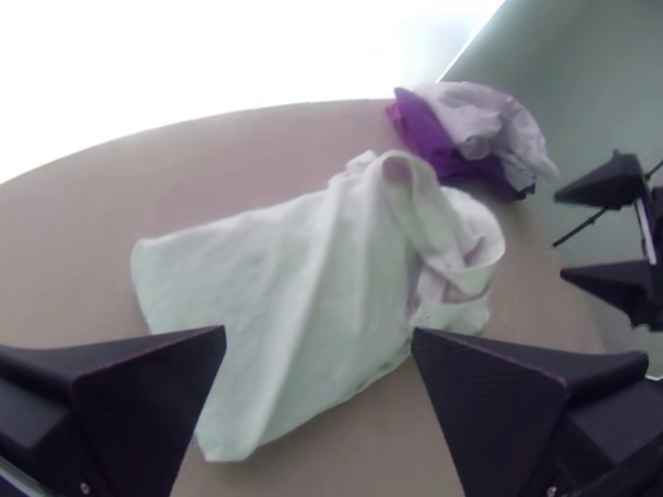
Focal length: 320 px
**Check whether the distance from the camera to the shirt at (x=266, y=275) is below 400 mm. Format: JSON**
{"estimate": true}

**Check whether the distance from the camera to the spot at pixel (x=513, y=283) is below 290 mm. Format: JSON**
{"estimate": false}

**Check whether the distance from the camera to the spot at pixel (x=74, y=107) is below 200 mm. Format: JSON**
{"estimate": false}

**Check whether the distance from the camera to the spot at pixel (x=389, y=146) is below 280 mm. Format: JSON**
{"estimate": false}

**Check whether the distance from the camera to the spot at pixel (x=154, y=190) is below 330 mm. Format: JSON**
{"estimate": true}

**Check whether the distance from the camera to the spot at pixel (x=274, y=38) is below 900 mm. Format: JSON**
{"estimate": true}

